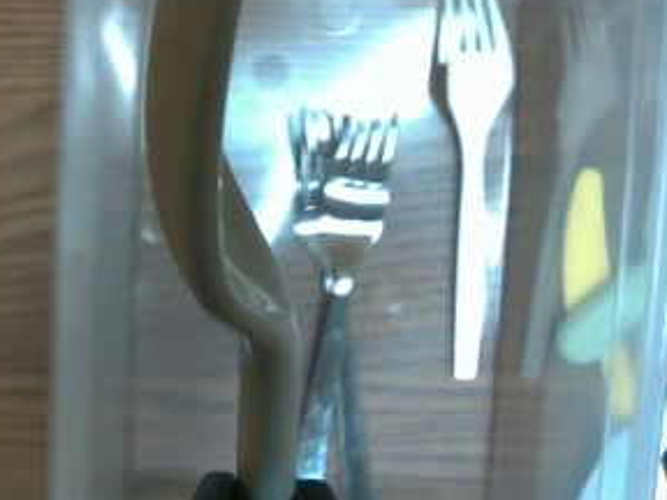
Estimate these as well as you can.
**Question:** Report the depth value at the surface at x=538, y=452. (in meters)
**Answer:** Its depth is about 0.353 m.

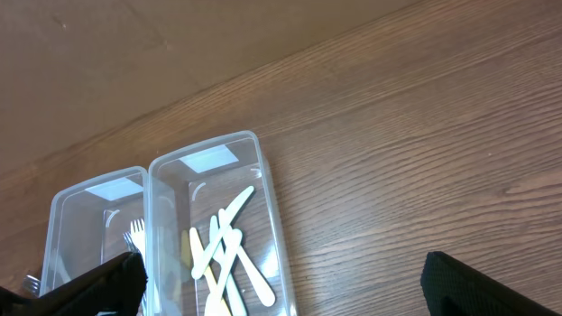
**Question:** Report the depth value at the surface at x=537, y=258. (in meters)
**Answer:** Its depth is about 0.370 m.

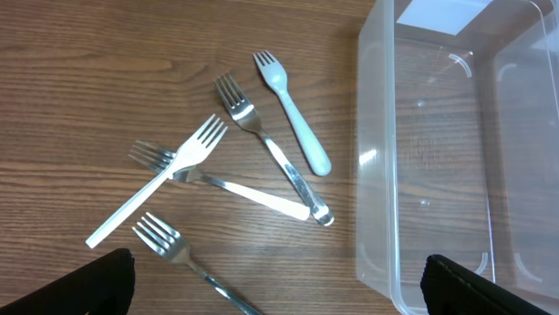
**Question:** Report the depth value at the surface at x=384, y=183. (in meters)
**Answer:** Its depth is about 0.239 m.

